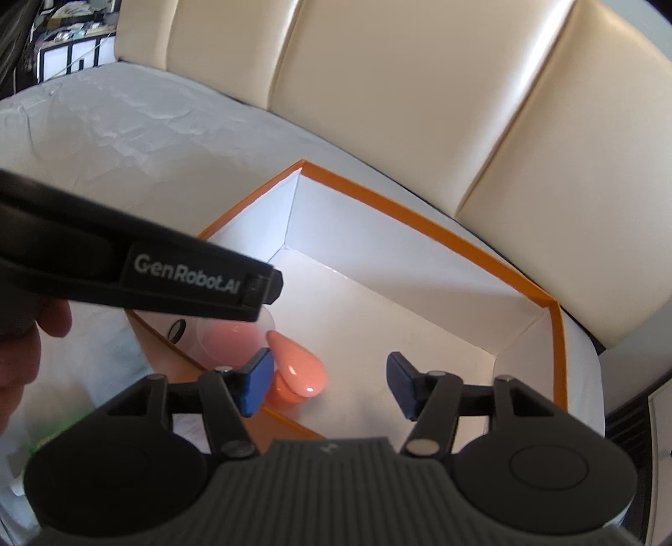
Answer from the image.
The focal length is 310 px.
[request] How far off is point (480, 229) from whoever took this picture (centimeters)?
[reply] 51.4
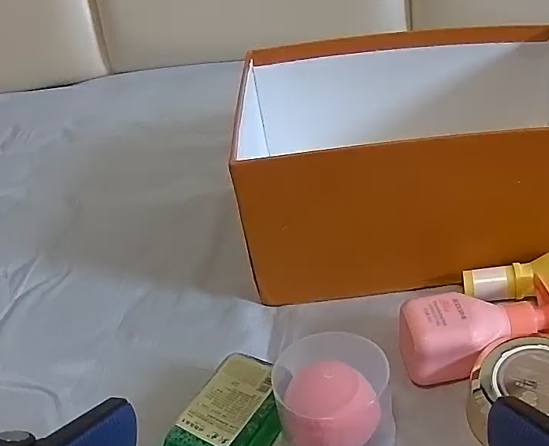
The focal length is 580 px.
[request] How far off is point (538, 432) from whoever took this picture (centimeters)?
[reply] 11.2
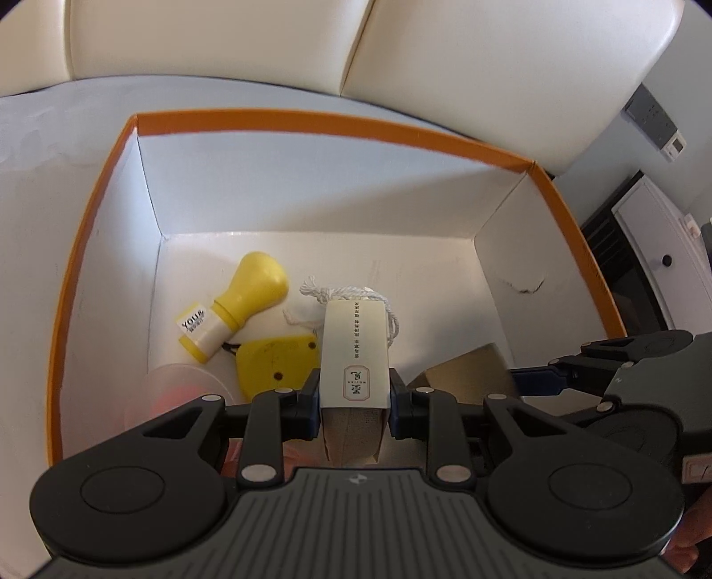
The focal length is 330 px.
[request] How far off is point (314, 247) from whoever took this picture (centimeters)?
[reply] 26.4
